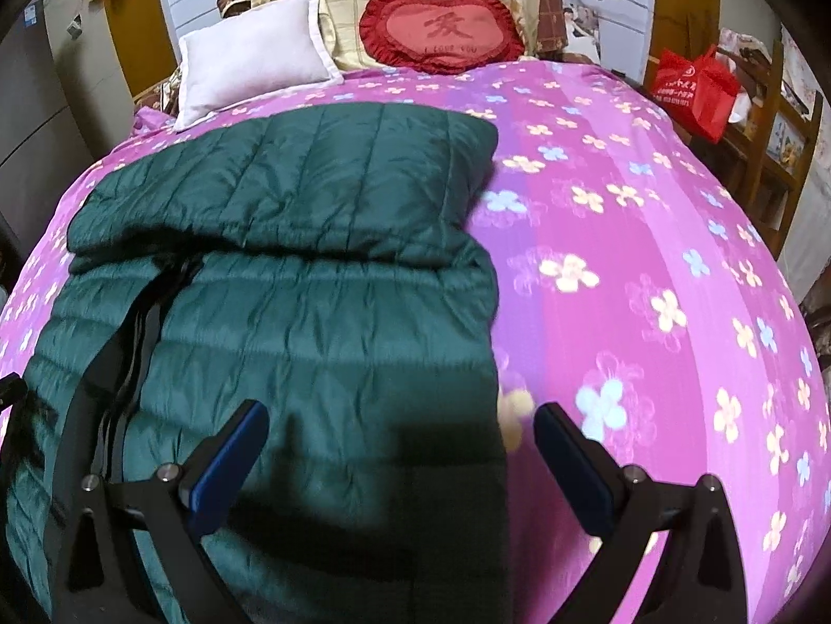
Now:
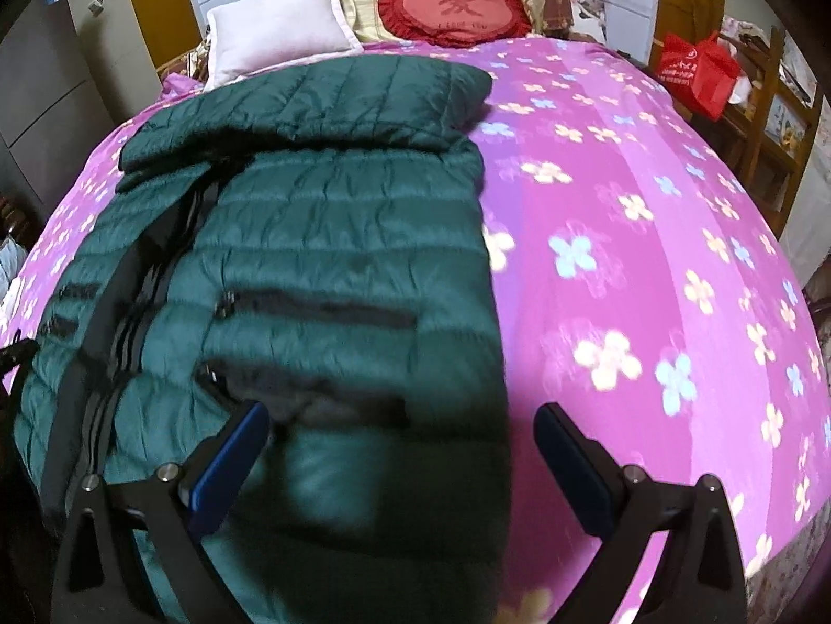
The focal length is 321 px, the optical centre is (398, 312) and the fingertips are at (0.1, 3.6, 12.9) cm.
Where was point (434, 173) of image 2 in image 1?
[432, 308]
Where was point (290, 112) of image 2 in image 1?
[239, 205]
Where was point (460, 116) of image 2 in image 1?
[462, 198]
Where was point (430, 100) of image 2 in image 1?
[425, 186]
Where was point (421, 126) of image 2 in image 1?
[413, 235]
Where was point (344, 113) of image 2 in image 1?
[306, 213]
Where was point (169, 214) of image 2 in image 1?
[111, 347]
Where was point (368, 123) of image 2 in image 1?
[340, 231]
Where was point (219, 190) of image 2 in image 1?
[162, 317]
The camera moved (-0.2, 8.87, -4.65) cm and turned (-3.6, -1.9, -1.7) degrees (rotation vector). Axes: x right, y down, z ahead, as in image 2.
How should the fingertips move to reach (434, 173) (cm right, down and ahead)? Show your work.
Same point in image 1: (432, 308)
Lens distortion: too large to triangulate
Depth by eye ≈ 20.9 cm
Right of the camera ≈ 2.5 cm
Down from the camera ≈ -9.7 cm
Offset = (right, down, depth) - fingertips = (2.5, -9.7, 20.9) - (0.1, 3.6, 12.9) = (2.4, -13.3, 8.0) cm
Between the fingers? no
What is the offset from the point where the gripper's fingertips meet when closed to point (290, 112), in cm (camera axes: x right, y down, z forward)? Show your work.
Same point in image 1: (239, 205)
Lens distortion: too large to triangulate
Depth by eye ≈ 22.9 cm
Right of the camera ≈ -9.4 cm
Down from the camera ≈ -17.3 cm
Offset = (right, down, depth) - fingertips = (-9.4, -17.3, 22.9) - (0.1, 3.6, 12.9) = (-9.5, -20.9, 10.0) cm
Between the fingers? no
